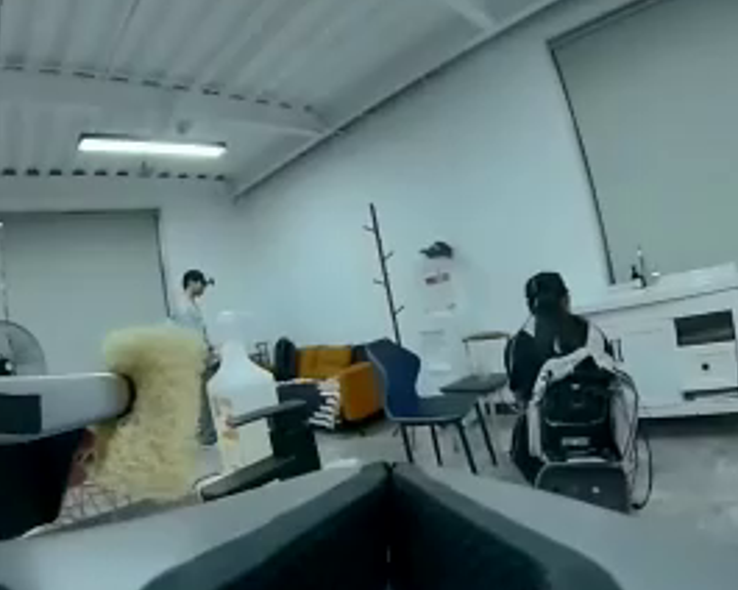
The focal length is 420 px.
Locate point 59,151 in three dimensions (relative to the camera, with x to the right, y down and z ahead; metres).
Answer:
(-3.005, -1.334, 3.446)

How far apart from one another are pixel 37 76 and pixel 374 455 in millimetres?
3446

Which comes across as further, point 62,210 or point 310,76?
point 62,210

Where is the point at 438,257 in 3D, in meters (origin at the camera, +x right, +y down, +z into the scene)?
(0.528, -0.284, 3.154)

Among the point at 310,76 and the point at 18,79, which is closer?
the point at 18,79

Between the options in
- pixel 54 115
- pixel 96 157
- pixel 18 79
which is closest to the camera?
pixel 18 79

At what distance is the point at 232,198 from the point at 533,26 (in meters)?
3.982

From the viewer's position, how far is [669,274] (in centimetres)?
222.4

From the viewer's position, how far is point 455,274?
10.405ft

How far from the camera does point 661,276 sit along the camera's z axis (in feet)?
7.256

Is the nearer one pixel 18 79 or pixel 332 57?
pixel 18 79

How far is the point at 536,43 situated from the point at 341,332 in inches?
119.64

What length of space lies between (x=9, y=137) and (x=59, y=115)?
0.610m

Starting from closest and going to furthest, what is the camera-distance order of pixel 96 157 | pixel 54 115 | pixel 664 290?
pixel 664 290 → pixel 54 115 → pixel 96 157

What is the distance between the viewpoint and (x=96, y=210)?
428.9 centimetres

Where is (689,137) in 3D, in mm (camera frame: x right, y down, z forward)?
(1924, -927, 2033)

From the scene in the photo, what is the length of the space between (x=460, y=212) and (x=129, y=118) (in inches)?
115.96

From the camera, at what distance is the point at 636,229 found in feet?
7.643

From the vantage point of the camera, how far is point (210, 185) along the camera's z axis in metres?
5.005

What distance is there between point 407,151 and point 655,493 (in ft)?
9.699

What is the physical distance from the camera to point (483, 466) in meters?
2.233

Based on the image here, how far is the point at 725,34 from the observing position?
5.759 feet

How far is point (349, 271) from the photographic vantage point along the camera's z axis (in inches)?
156.55
